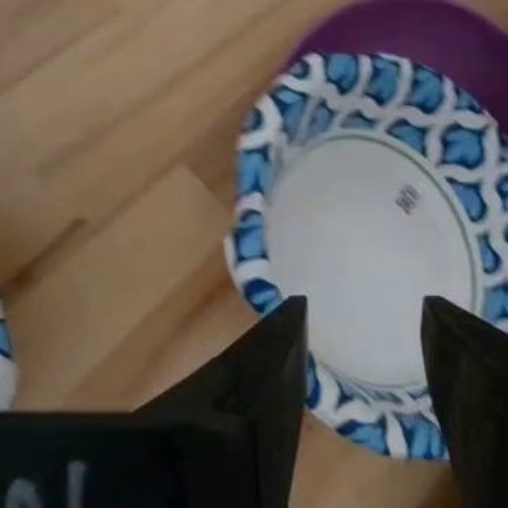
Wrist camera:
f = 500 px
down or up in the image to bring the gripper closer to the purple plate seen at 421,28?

up

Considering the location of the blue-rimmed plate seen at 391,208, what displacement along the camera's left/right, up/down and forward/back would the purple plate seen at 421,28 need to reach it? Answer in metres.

0.017 m to the left, 0.099 m down, 0.003 m forward

